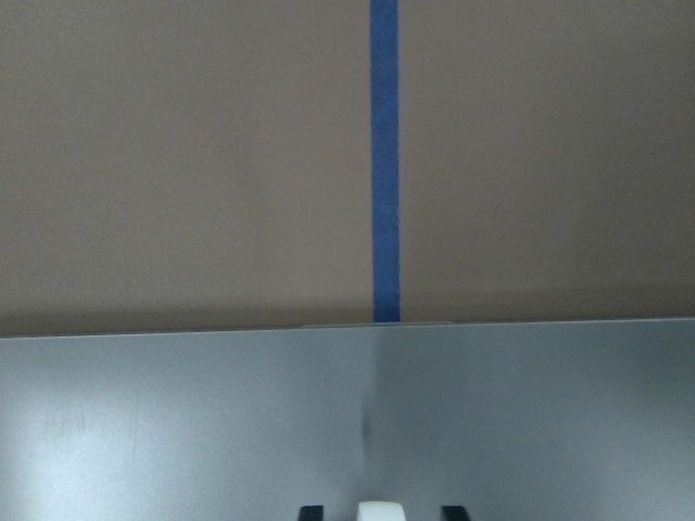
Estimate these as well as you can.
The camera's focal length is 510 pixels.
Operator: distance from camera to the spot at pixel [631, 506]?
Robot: about 0.191 m
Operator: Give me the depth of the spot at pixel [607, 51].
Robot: about 0.183 m
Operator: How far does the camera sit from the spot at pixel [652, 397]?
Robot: about 0.188 m
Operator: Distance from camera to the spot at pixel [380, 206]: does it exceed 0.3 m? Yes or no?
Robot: no
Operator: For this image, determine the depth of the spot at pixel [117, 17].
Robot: about 0.180 m
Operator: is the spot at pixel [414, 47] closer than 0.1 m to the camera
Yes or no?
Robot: no
